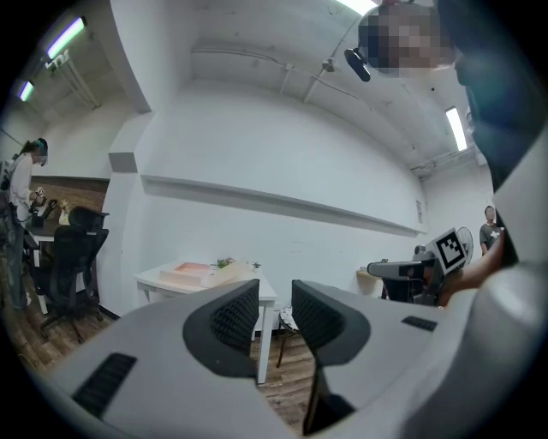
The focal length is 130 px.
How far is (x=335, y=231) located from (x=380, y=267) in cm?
139.8

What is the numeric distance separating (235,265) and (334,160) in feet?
5.312

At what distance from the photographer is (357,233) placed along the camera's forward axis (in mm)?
1595

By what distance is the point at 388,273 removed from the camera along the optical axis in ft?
0.616

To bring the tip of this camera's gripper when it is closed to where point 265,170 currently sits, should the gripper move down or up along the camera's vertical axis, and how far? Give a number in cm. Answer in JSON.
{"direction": "up", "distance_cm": 52.8}

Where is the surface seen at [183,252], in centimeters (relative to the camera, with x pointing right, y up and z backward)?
(-86.0, -31.7, -104.6)

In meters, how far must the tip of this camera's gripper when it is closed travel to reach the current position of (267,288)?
0.704

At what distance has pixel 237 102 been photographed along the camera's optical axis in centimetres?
124.8

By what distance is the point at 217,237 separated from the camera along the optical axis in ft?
3.770

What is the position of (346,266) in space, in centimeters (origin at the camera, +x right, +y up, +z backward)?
(91.4, -61.0, -148.6)

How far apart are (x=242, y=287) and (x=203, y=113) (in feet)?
5.902

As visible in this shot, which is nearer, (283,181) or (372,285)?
(283,181)

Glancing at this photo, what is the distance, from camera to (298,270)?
4.316 feet

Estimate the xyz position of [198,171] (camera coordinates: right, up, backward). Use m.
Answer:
(-0.701, 0.428, -1.038)

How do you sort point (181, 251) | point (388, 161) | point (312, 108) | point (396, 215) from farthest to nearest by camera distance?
point (388, 161) → point (396, 215) → point (312, 108) → point (181, 251)

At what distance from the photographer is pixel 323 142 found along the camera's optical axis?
1483 mm

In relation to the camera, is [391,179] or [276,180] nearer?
[276,180]

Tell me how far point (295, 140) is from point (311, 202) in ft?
2.522

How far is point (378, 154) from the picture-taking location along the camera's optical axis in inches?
72.87

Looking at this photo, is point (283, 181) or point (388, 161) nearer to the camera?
point (283, 181)

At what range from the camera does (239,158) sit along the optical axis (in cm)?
115.9

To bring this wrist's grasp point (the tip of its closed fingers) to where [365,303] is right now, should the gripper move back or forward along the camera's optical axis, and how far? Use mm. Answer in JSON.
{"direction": "back", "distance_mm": 51}

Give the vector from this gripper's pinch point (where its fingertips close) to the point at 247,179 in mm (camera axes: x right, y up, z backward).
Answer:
(-261, 417, -1042)

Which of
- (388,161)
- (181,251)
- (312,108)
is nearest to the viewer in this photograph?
(181,251)

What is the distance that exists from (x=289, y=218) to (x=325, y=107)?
188.4 centimetres

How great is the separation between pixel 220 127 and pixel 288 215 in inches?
47.72

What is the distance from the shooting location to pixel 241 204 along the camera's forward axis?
4.123 ft
